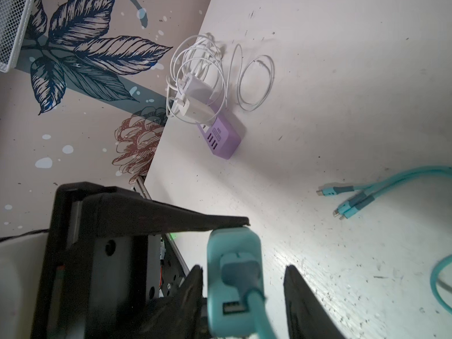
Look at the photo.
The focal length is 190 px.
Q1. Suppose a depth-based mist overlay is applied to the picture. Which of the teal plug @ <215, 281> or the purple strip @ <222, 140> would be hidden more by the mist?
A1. the purple strip

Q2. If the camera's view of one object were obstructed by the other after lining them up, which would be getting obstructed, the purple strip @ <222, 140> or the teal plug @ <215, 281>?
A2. the purple strip

